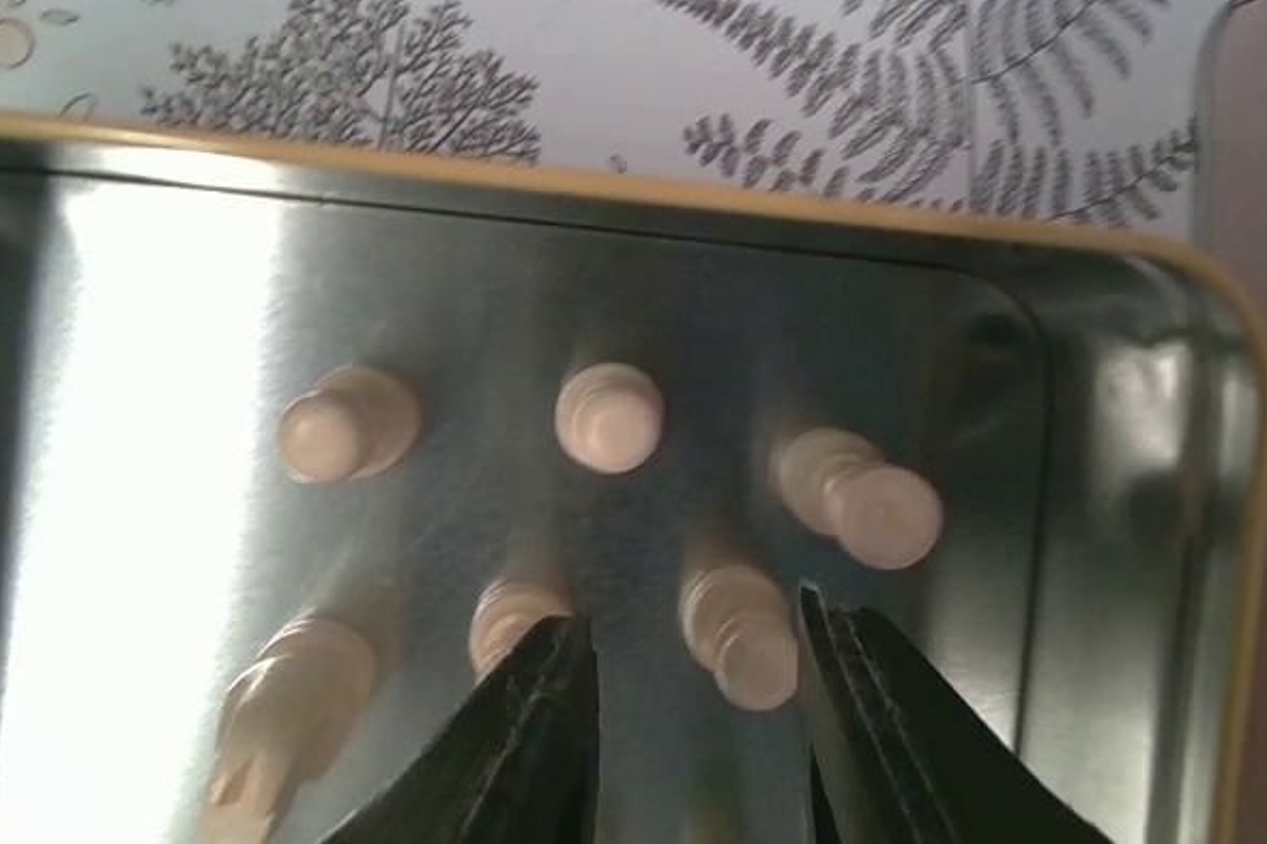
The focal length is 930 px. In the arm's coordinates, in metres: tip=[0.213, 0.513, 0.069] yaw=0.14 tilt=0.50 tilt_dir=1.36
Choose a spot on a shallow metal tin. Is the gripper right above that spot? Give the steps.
Shallow metal tin: at (645, 198)
Spot straight below the gripper: (661, 556)
Gap right in the picture ≈ -0.007 m
Gap up in the picture ≈ 0.048 m
Picture right, in the arm's axes = (cos(yaw), sin(yaw)) = (cos(0.14), sin(0.14)) = (0.990, 0.140)
Picture up, in the arm's axes = (-sin(yaw), cos(yaw)) = (-0.140, 0.990)
Move = gap right × picture right + gap up × picture up = -0.007 × (0.990, 0.140) + 0.048 × (-0.140, 0.990) = (-0.014, 0.047) m
New position = tip + move = (0.213, 0.513) + (-0.014, 0.047) = (0.199, 0.560) m
Length of the move = √((-0.014)² + 0.047²) = 0.049 m
Lined up (within 0.02 m)? 0.049 ≥ 0.02, so no
